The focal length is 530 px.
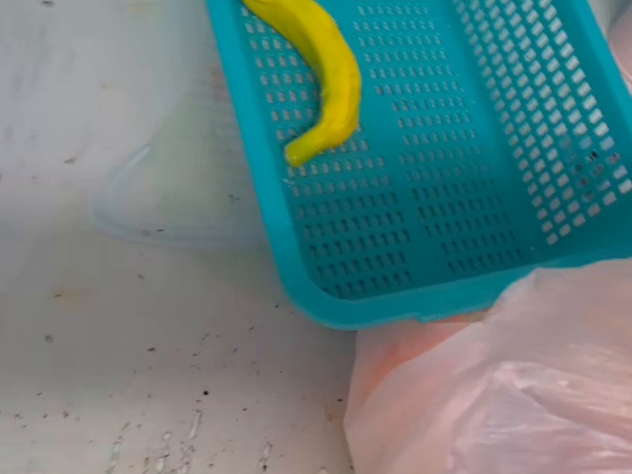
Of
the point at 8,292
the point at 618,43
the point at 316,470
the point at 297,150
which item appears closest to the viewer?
the point at 316,470

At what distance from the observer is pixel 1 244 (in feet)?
1.164

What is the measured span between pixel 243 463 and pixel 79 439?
0.302 ft

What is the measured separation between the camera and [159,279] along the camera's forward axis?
35.9 centimetres

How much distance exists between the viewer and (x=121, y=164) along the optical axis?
1.283 feet

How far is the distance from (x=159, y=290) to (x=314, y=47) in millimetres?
204

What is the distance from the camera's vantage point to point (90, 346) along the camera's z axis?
1.097 ft

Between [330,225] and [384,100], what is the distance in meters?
0.122

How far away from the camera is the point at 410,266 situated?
0.389 m

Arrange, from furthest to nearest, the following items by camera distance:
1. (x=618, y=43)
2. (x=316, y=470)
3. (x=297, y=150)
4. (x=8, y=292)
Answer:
(x=618, y=43), (x=297, y=150), (x=8, y=292), (x=316, y=470)

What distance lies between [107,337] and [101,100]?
0.162 m

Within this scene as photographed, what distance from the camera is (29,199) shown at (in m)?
0.370

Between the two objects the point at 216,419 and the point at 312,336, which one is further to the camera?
the point at 312,336

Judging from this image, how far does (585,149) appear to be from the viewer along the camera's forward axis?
37.7 centimetres

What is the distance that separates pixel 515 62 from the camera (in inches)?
17.24

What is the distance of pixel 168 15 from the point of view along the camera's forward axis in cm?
45.5

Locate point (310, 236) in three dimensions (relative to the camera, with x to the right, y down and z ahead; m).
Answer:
(-0.002, 0.003, 0.385)

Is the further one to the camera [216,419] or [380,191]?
[380,191]

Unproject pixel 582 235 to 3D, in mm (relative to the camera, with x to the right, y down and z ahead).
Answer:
(198, 0, 376)

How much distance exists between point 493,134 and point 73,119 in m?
0.318

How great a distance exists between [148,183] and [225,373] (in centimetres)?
13.4

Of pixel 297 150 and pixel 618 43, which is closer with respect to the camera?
pixel 297 150

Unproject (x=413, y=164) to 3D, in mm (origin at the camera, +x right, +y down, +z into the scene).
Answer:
(79, -50, 430)
